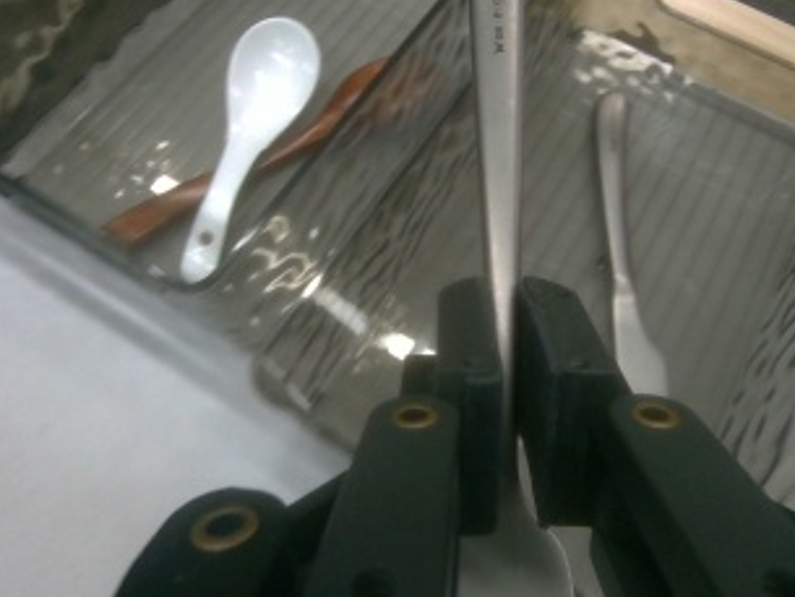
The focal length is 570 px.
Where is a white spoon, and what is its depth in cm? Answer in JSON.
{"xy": [274, 56], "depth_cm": 27.0}
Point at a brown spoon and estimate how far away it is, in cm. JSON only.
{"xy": [134, 225], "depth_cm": 24.6}
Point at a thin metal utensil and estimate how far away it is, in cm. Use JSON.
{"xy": [639, 358], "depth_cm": 24.5}
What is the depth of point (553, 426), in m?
0.073
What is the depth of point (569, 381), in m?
0.072
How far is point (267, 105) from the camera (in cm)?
26.6
